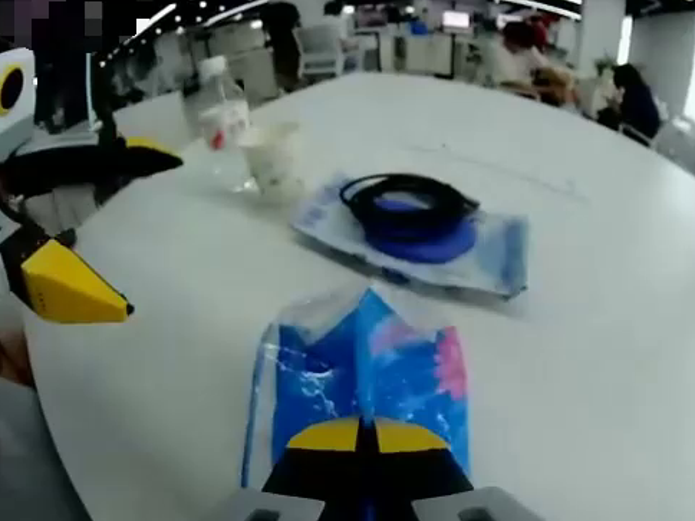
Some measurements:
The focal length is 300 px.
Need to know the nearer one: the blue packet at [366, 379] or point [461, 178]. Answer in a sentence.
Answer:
I'd say the blue packet at [366, 379].
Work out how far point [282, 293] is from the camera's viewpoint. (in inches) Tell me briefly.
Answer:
About 9.4in from the camera.
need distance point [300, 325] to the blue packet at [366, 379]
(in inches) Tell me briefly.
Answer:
Somewhere around 2.0in.
